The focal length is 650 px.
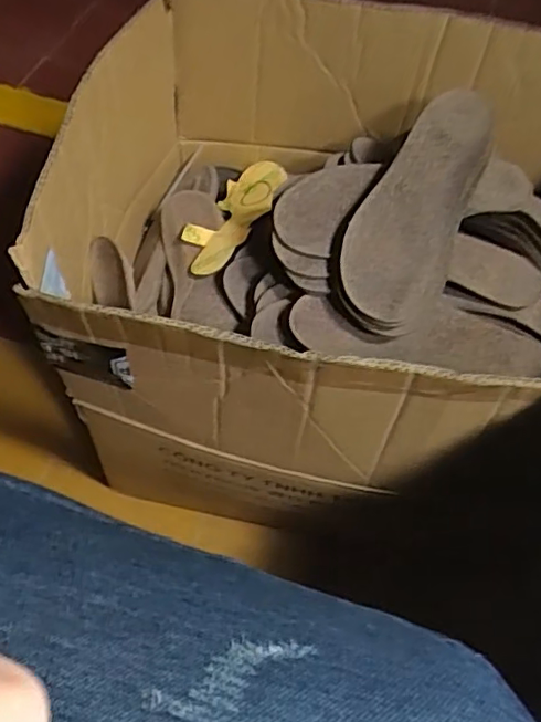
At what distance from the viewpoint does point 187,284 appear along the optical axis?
64.6 centimetres

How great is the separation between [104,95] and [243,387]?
0.32 meters

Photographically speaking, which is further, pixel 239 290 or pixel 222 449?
pixel 239 290

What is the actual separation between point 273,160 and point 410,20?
0.759 feet

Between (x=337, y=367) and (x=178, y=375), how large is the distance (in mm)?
124

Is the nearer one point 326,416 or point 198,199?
point 326,416

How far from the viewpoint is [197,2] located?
2.100 ft

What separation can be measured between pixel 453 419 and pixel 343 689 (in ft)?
0.73

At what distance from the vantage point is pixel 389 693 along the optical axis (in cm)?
25.6

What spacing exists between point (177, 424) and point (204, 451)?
0.148 feet

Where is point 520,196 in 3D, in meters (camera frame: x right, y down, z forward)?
(0.242, -0.159, 0.625)

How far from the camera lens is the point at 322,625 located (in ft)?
0.93

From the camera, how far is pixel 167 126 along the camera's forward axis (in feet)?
2.46

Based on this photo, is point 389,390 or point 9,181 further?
point 9,181

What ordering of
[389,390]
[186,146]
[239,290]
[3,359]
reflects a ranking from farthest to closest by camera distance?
1. [3,359]
2. [186,146]
3. [239,290]
4. [389,390]

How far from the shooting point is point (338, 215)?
0.60 m

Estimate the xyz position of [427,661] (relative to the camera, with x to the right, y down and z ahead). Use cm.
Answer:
(6.6, 12.6, 27.4)

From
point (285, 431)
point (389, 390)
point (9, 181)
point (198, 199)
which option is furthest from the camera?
point (9, 181)

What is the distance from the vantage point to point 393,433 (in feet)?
1.53

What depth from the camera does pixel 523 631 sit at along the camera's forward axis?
2.386 feet

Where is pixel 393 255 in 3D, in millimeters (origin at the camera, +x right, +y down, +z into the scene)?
(107, -91, 564)

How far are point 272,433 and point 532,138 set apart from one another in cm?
46.5

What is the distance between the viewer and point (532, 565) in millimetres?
709
